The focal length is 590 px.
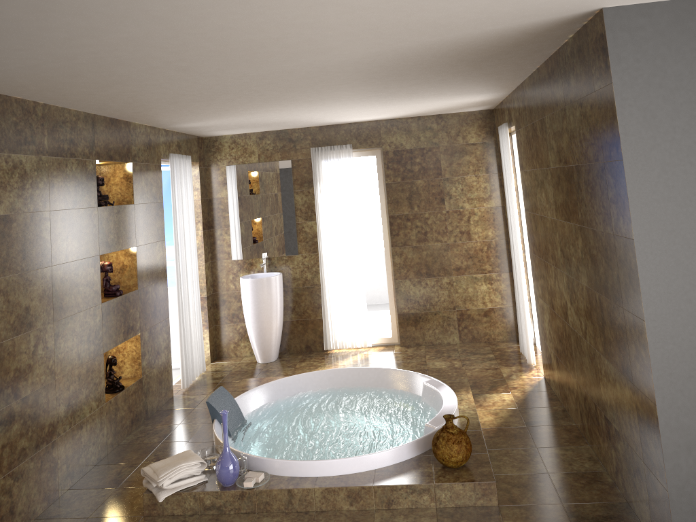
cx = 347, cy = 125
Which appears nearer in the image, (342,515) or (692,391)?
(692,391)

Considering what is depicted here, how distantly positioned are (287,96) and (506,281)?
3.44 m

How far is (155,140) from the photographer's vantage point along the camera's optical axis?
5.58 m

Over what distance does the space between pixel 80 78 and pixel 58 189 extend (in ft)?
3.58

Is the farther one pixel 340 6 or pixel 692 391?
pixel 692 391

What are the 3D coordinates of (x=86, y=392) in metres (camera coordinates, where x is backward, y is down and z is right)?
(-4.07, 1.85, -1.81)

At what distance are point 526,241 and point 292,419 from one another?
9.96 ft

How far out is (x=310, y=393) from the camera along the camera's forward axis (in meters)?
4.92

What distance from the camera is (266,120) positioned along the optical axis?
5839 mm

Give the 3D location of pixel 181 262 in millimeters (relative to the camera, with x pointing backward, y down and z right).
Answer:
(-5778, 1339, -1635)

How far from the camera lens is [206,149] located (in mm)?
6853

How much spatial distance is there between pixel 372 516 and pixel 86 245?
2.61 metres

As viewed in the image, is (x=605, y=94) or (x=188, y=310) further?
(x=188, y=310)

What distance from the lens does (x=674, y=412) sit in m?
2.55

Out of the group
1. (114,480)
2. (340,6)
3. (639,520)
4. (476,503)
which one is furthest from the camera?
(114,480)

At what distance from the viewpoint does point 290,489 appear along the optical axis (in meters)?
3.29

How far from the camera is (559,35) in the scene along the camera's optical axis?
323 centimetres

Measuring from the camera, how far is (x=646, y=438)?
272 cm

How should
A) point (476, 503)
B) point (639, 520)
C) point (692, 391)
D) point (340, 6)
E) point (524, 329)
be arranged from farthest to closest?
point (524, 329)
point (476, 503)
point (639, 520)
point (692, 391)
point (340, 6)

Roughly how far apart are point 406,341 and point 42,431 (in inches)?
149

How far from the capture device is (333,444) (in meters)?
3.92

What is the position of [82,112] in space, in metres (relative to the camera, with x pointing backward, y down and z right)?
(-4.36, -0.10, -1.97)

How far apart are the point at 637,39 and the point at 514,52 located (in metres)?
0.94
